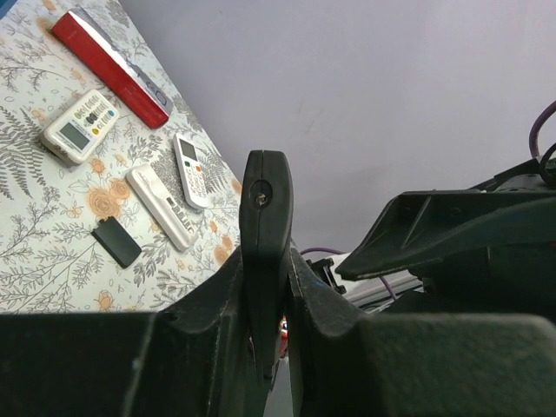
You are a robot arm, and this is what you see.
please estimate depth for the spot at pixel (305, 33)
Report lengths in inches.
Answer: 26.3
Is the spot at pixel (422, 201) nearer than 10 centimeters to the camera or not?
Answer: nope
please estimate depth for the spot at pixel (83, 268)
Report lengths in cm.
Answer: 34.5
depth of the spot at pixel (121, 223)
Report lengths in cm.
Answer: 41.4
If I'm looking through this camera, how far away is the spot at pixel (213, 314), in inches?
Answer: 3.0
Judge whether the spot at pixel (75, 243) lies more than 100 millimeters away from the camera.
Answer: yep
